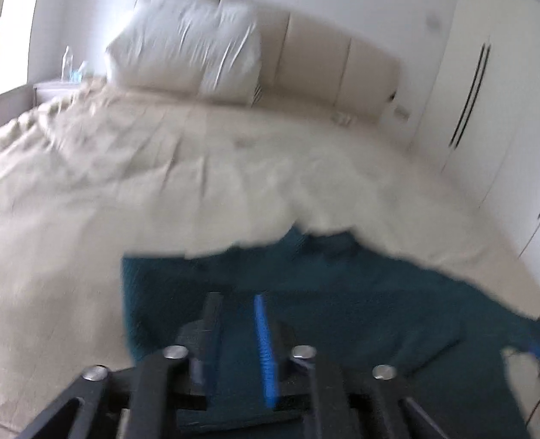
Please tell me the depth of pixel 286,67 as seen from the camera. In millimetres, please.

~1489 millimeters

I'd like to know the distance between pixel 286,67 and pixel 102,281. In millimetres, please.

~1670 millimeters

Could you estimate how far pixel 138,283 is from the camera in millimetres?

~192 millimeters

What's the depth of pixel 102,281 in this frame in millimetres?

~198 millimeters

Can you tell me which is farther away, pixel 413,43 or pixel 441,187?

Pixel 413,43

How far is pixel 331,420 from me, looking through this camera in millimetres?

~48 millimeters

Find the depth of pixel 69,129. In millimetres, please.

~422 millimeters

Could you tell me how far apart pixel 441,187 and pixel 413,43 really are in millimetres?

~1557 millimeters

